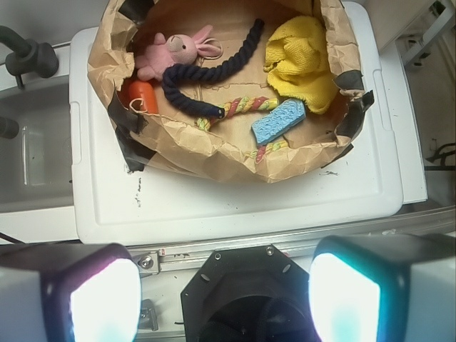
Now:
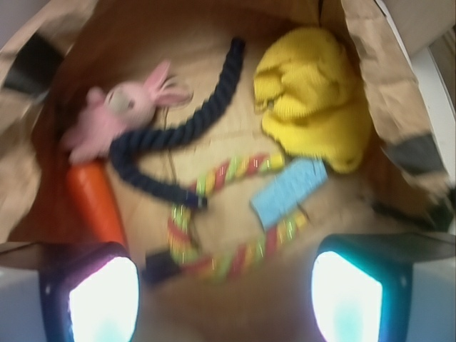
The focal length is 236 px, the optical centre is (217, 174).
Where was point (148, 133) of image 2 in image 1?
[191, 68]
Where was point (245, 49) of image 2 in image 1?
[263, 28]
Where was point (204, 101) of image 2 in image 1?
[230, 56]
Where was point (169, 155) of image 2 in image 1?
[200, 89]
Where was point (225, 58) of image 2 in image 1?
[249, 32]
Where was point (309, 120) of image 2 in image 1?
[300, 82]
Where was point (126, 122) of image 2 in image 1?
[178, 58]
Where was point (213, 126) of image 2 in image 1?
[233, 75]
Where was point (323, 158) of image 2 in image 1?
[304, 102]
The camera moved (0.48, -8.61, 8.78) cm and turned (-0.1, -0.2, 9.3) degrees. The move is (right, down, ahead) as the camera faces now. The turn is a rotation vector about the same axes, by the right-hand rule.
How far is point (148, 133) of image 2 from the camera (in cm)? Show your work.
Same point in image 1: (191, 68)
Lens distortion: small
Without the rotation = (191, 68) rotated by (0.1, 0.2, -9.3) degrees = (175, 73)
Shift in y = 73 - 133 = -60 px
Pixels from centre = 73 - 174 = -101 px
Depth = (focal length * move down - pixels from centre * move ahead) / shift = (236 * (-8.61) - (-101) * 8.78) / (-60) = (-2031.96 - (-886.78)) / (-60) = -1145.18 / (-60) = 19.1 cm
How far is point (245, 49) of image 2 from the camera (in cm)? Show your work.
Same point in image 1: (263, 28)
Lens distortion: too large to triangulate
Depth by eye ~ 21.2 cm
